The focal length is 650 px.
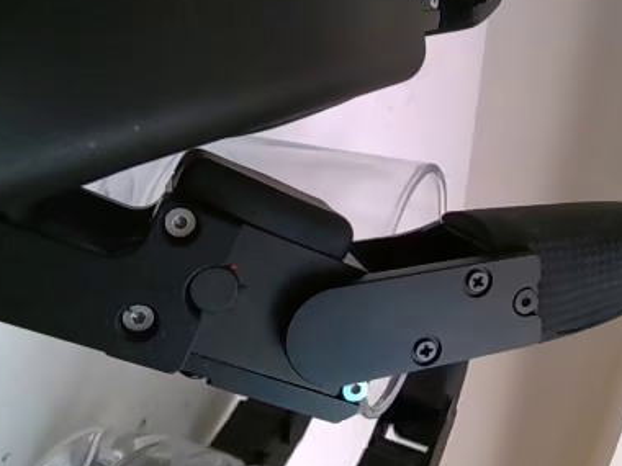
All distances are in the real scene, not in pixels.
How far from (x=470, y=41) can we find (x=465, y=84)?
0.107 feet

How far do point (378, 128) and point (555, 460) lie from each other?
1.694 ft

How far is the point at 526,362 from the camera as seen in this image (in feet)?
2.172

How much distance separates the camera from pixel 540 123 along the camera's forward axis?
1.705 feet

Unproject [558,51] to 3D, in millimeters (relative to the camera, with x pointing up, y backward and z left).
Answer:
(144, -488, -196)

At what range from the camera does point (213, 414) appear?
0.753 feet

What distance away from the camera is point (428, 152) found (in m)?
0.439

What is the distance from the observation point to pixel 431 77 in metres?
0.407

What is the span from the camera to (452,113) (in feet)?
1.559

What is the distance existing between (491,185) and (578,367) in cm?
21.3

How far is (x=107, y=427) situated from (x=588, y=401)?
22.39 inches

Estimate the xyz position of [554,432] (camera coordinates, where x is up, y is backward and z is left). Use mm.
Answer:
(-215, -676, -261)

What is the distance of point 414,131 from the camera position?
0.403 metres

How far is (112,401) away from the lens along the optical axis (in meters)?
0.192

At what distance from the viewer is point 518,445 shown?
0.709 metres

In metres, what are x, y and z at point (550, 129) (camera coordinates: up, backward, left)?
(0.086, -0.517, -0.200)
